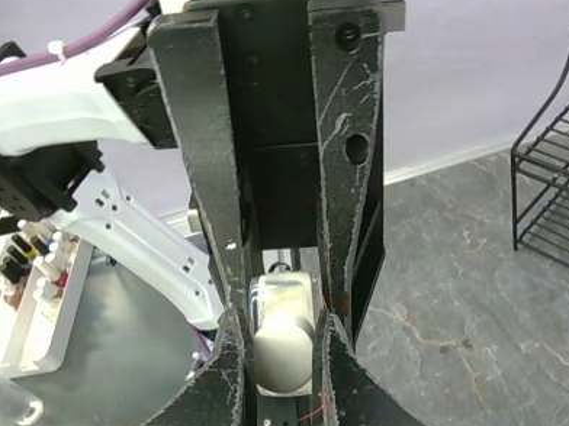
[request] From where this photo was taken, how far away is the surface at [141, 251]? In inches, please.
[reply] 21.1 inches
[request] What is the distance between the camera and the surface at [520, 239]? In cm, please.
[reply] 70.3 centimeters
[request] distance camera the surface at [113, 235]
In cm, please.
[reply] 52.0 centimeters
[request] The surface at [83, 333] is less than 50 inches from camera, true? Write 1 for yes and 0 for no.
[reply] 1
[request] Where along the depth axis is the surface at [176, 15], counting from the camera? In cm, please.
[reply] 17.3 centimeters
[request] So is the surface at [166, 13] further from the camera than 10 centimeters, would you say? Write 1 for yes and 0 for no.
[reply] 1
